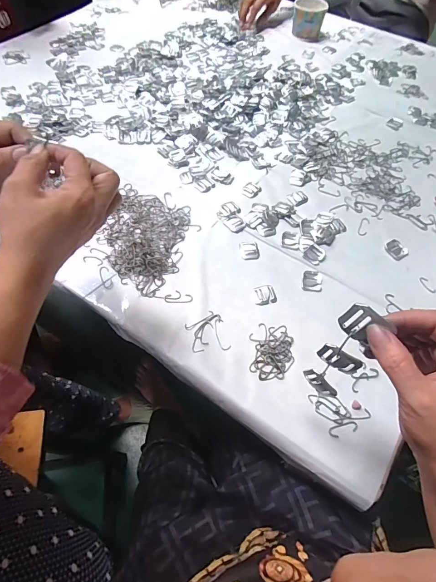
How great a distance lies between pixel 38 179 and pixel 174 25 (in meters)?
1.025

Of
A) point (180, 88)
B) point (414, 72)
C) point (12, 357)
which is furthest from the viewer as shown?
point (414, 72)

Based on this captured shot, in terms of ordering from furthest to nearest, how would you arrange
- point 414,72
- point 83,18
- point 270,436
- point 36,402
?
point 83,18, point 414,72, point 36,402, point 270,436

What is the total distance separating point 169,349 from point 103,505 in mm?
732

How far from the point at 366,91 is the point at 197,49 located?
472mm

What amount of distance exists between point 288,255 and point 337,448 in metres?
0.297

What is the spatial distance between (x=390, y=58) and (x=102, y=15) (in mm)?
870

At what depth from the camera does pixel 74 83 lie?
843mm

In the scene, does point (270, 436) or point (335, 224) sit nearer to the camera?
point (270, 436)

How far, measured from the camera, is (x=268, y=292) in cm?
52.0

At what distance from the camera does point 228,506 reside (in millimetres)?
453

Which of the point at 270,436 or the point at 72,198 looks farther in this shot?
the point at 270,436

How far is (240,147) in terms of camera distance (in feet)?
2.343

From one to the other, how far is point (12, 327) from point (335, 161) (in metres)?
0.671

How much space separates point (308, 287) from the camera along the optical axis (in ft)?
1.733

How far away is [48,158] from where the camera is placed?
286 mm

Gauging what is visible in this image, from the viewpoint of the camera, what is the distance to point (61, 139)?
71.7 cm

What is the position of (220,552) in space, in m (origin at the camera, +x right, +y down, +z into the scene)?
(0.003, 0.296, 0.374)

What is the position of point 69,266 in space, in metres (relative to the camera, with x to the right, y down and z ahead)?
(-0.238, -0.038, 0.543)

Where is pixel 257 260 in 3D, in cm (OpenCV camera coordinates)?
(6.6, -4.9, 55.6)

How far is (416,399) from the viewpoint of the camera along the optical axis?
21.5 cm

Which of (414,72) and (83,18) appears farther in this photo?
(83,18)

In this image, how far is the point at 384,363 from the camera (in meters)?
0.229
